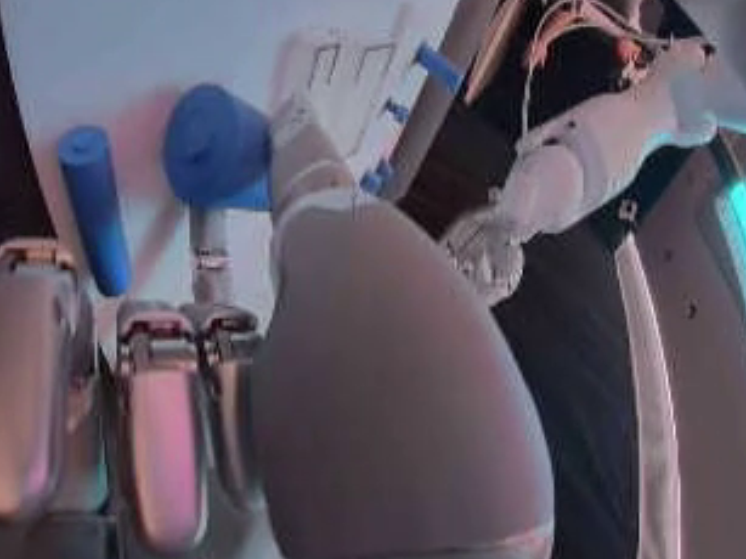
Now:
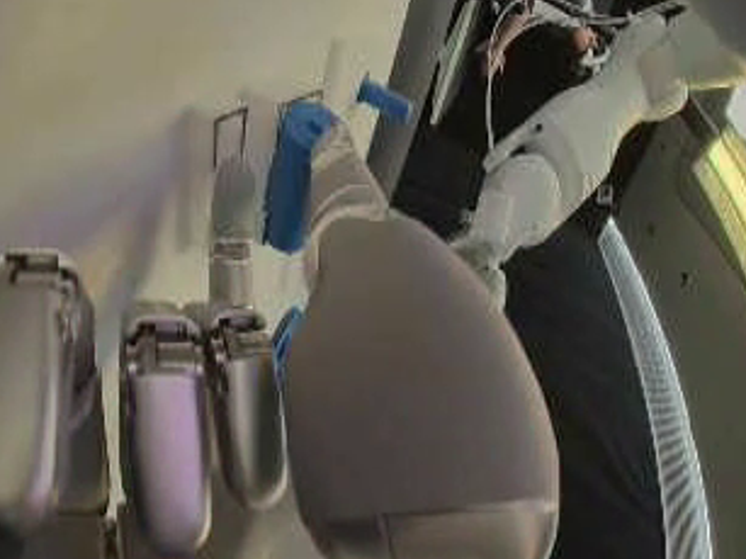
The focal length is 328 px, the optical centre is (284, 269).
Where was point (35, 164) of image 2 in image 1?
[178, 48]
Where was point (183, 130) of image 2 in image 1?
[287, 54]
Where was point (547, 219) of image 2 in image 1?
[568, 213]
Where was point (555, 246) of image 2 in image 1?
[573, 245]
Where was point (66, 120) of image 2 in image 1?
[208, 18]
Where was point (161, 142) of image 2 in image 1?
[268, 57]
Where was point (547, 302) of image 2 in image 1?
[558, 301]
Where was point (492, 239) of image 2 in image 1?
[515, 218]
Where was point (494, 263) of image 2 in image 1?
[515, 241]
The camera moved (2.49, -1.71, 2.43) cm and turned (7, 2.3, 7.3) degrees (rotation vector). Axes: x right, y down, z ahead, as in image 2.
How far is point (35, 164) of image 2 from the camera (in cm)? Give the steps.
Same point in image 1: (178, 48)
Lens distortion: too large to triangulate
Depth ~ 7.4 cm
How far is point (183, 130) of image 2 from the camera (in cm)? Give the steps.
Same point in image 1: (287, 54)
Lens distortion: too large to triangulate
Depth ~ 11.9 cm
